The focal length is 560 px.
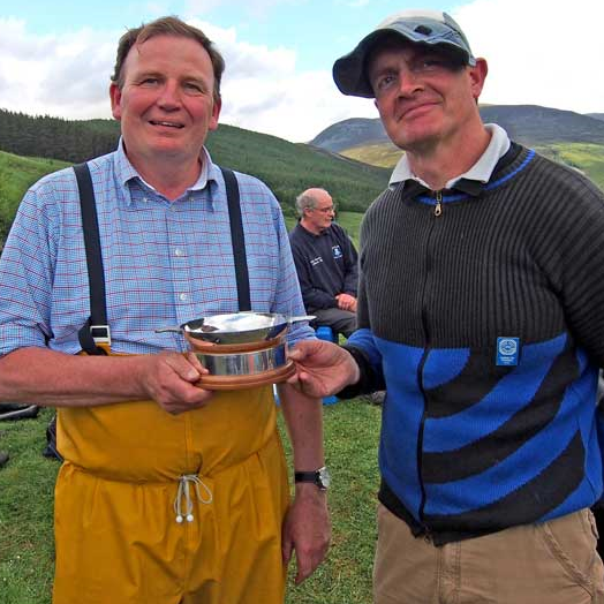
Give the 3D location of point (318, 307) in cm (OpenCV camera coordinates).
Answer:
(21, 7, 716)

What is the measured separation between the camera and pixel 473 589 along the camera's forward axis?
1649 mm

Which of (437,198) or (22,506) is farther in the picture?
(22,506)

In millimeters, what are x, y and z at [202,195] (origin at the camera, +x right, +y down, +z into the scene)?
(-336, -359, 1912)

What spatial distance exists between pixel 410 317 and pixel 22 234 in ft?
3.89

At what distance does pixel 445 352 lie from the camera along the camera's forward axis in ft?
5.41

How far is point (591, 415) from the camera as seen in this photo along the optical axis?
1.70m

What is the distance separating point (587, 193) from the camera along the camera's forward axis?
5.04 feet

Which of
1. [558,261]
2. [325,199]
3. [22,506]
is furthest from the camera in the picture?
[325,199]

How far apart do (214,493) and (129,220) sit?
2.93 ft

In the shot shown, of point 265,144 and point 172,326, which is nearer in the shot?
point 172,326

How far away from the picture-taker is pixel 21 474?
16.9 ft

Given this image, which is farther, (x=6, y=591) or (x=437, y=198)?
(x=6, y=591)

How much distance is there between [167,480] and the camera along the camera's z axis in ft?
5.60

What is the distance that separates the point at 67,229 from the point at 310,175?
5378 centimetres

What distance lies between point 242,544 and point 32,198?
125cm

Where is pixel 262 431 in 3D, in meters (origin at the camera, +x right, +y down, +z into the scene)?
(-0.13, 0.43, 1.86)

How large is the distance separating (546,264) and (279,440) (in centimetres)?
111

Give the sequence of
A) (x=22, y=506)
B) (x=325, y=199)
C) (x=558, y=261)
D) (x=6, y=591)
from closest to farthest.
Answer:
(x=558, y=261), (x=6, y=591), (x=22, y=506), (x=325, y=199)

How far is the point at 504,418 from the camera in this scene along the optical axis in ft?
5.26

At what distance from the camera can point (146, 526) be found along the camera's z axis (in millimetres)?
1684

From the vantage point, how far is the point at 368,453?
5499 mm

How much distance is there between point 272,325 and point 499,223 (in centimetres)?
72
